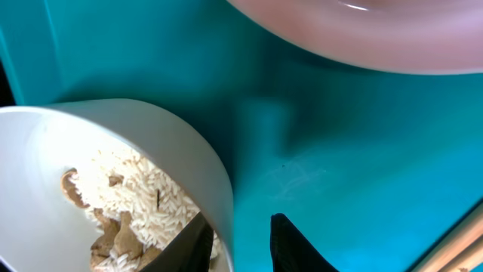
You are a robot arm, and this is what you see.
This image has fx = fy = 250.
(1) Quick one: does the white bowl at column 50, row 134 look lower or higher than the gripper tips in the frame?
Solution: higher
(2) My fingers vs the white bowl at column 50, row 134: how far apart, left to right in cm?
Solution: left 9.1
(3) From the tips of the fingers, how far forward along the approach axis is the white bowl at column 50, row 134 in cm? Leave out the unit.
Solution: 3.4
